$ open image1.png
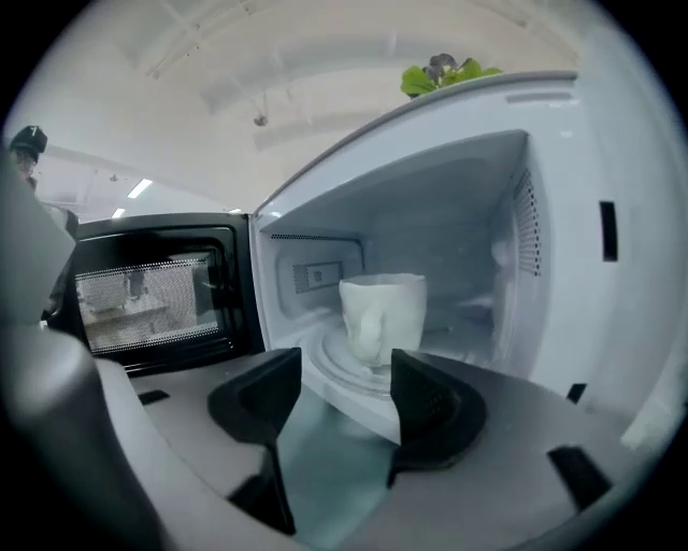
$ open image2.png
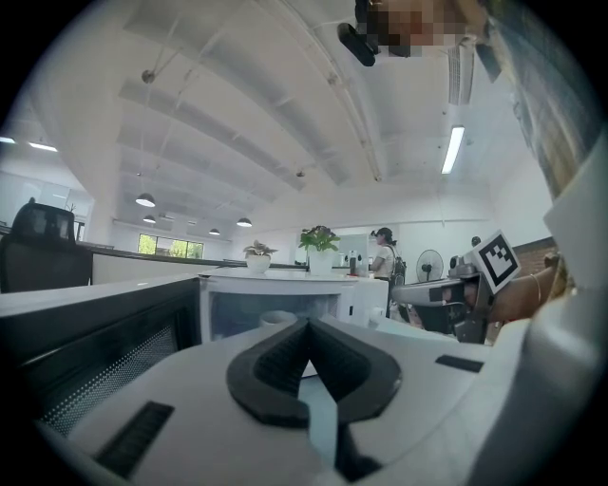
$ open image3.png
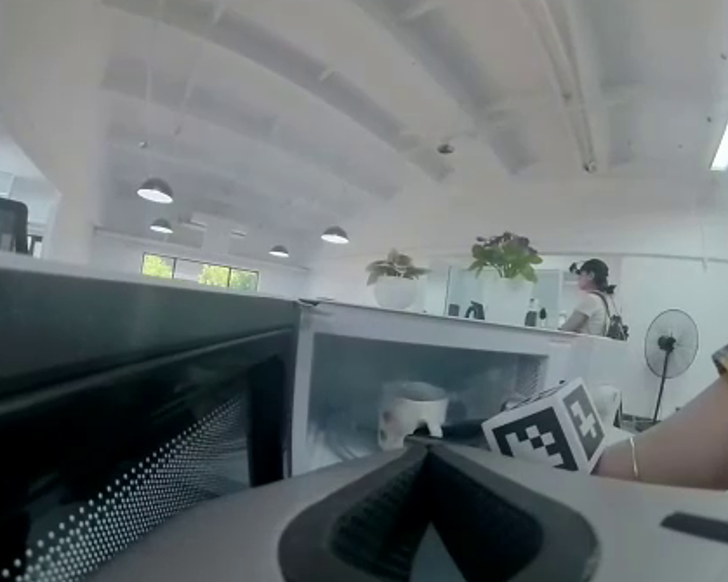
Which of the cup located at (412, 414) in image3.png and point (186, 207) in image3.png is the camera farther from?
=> point (186, 207) in image3.png
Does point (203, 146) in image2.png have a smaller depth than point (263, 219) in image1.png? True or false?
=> false
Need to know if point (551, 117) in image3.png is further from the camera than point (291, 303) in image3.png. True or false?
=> true
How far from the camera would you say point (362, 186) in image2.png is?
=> 389.5 cm
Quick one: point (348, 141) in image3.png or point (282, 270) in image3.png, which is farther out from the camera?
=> point (282, 270) in image3.png
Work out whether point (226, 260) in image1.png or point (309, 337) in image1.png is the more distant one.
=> point (309, 337) in image1.png
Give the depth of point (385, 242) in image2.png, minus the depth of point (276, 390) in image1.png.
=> 181.1 cm
